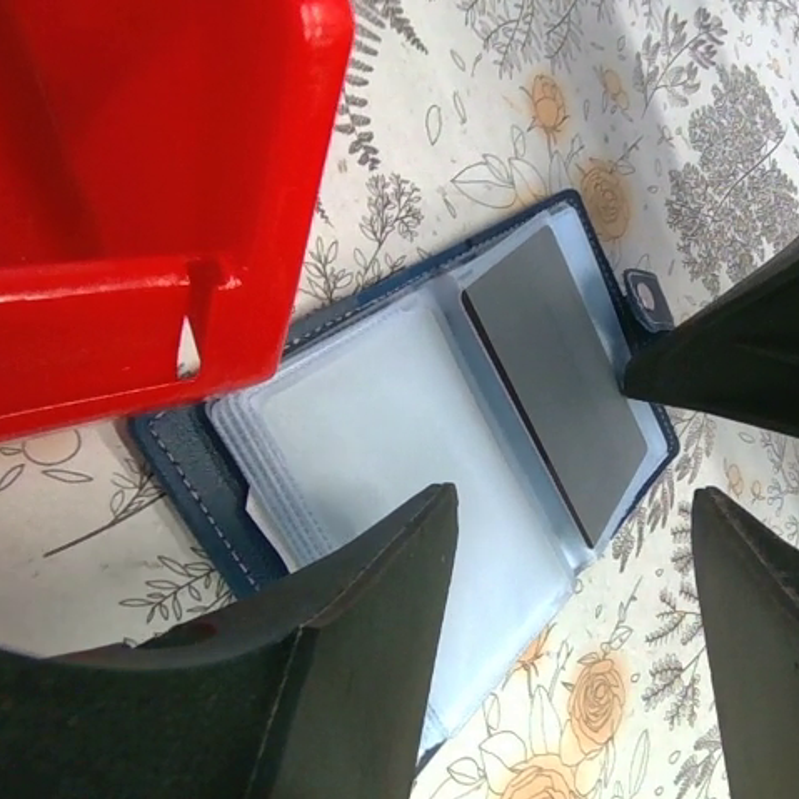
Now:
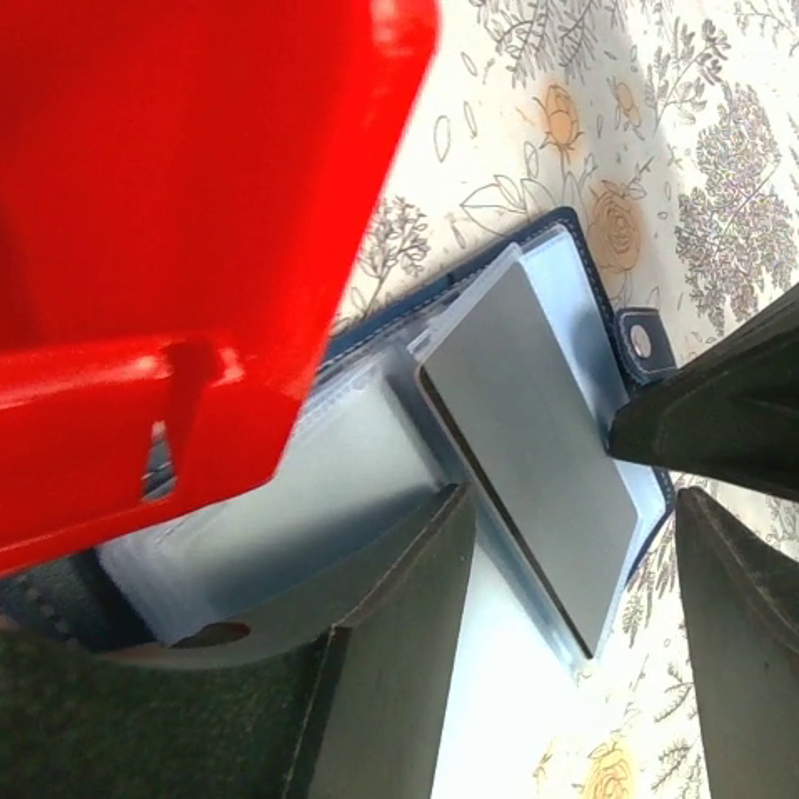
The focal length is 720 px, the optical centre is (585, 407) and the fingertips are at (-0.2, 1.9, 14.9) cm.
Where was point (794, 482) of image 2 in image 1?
[779, 416]
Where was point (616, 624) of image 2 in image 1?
[608, 548]
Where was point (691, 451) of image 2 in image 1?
[691, 391]
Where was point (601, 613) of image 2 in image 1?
[602, 526]
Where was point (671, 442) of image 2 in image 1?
[673, 384]
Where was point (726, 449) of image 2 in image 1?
[720, 389]
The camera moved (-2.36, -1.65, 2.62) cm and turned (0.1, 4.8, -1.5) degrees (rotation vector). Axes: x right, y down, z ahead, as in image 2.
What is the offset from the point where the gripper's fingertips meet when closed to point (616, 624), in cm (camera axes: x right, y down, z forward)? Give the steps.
In image 1: (608, 548)
Lens distortion: small
Without the rotation = (608, 548) rotated by (-0.1, -4.8, 1.5) degrees = (544, 549)
Shift in y = 549 - 624 = -75 px
Pixels from centre = 549 - 407 = 142 px
Depth = (focal length * move down - pixels from centre * move ahead) / shift = (720 * (-1.65) - 142 * 2.62) / (-75) = (-1188 - 372.04) / (-75) = -1560.04 / (-75) = 20.8 cm
Right of the camera = (x - centre x) * depth / focal length = (616 - 585) * 20.8 / 720 = 0.9 cm
Down from the camera = (y - centre y) * depth / focal length = (624 - 407) * 20.8 / 720 = 6.3 cm
Offset = (right, down, depth) - fingertips = (0.9, 6.3, 20.8) - (-0.2, 1.9, 14.9) = (1.1, 4.4, 5.9) cm
Would the fingertips close on that exact spot? no
